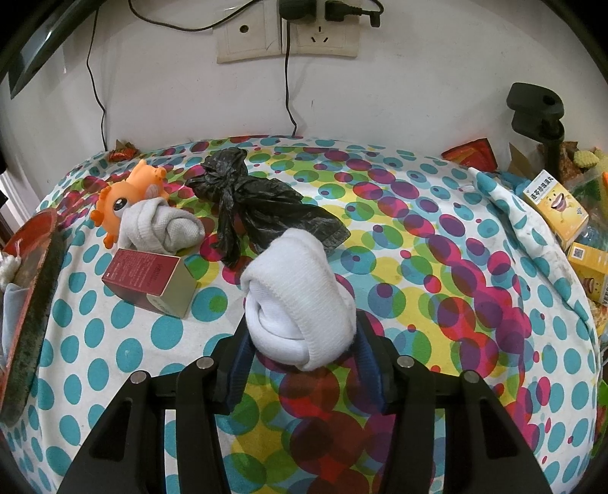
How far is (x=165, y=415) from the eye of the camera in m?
0.091

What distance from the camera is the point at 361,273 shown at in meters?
0.149

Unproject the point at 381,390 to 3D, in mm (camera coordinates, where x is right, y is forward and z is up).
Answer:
(26, 65, -44)

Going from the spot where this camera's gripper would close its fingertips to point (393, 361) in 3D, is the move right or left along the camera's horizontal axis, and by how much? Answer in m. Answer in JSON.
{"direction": "right", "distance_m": 0.032}

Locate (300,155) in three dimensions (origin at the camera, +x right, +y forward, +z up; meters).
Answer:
(-0.003, 0.250, 0.116)

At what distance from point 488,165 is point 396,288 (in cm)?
27.1

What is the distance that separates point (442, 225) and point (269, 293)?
0.166 metres

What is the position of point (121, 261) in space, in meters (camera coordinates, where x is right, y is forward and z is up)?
(-0.122, 0.122, -0.002)

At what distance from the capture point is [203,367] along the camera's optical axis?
0.237 feet

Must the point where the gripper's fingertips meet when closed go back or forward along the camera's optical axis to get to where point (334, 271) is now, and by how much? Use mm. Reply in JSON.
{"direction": "forward", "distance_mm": 22}

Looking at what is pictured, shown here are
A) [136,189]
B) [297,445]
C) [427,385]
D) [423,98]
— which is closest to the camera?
[427,385]

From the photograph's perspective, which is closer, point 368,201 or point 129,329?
point 129,329

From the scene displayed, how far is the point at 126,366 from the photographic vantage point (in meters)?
0.107

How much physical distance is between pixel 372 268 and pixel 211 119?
295 millimetres

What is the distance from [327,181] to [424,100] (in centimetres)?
17.5

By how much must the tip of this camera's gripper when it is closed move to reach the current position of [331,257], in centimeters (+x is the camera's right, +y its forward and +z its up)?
(1.8, 2.9, 3.7)

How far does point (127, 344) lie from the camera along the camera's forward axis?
116mm

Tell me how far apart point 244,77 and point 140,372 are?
12.33 inches

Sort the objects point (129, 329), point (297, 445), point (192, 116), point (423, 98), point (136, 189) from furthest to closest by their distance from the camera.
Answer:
point (192, 116) → point (423, 98) → point (136, 189) → point (129, 329) → point (297, 445)

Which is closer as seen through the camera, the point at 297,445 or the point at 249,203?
the point at 297,445

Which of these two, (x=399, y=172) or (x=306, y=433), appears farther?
(x=399, y=172)

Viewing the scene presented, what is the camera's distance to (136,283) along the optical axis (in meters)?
0.113

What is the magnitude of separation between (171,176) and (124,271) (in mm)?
170

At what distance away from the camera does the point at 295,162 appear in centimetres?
24.0

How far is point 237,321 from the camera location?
0.428ft

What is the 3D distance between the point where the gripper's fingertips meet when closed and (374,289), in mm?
48

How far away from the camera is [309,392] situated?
0.343ft
